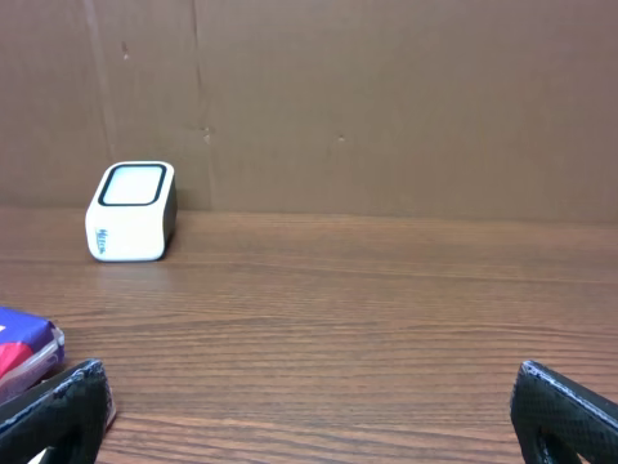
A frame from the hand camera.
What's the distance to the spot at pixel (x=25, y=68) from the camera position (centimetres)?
Approximately 57.3 centimetres.

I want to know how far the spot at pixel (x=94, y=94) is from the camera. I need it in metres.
Maybe 0.583 metres.

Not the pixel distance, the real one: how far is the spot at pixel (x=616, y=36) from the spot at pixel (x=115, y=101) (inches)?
26.2 inches

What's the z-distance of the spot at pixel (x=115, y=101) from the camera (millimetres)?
Looks like 586 millimetres.

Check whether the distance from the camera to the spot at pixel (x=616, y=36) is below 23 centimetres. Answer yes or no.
No.

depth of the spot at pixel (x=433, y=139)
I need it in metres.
0.587 metres, roughly.

